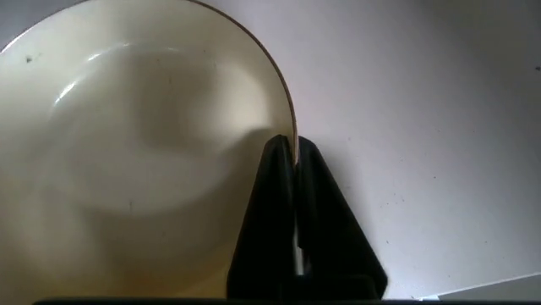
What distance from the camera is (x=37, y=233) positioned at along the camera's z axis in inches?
5.68

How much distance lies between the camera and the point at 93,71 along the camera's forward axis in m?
0.167

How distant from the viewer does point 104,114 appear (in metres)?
0.166

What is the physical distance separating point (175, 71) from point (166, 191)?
7.0 centimetres

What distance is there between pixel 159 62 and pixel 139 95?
0.023 m

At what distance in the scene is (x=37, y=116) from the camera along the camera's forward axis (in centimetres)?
15.7

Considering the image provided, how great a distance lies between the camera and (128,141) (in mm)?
164

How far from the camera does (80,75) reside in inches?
6.51

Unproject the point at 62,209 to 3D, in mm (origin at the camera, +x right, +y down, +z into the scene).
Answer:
(-115, 32, 152)

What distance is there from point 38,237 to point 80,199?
0.083 ft

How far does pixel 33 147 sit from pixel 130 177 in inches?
2.22

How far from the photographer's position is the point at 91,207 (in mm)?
154

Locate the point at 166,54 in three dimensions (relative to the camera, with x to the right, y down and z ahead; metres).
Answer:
(-0.062, -0.057, 0.165)

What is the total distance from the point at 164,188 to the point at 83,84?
0.266 feet

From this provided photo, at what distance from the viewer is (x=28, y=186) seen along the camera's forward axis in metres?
0.152

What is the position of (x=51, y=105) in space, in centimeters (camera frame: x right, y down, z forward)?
(-12.8, -2.7, 16.1)

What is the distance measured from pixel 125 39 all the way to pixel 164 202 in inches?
3.82

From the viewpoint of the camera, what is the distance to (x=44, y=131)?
0.160 m
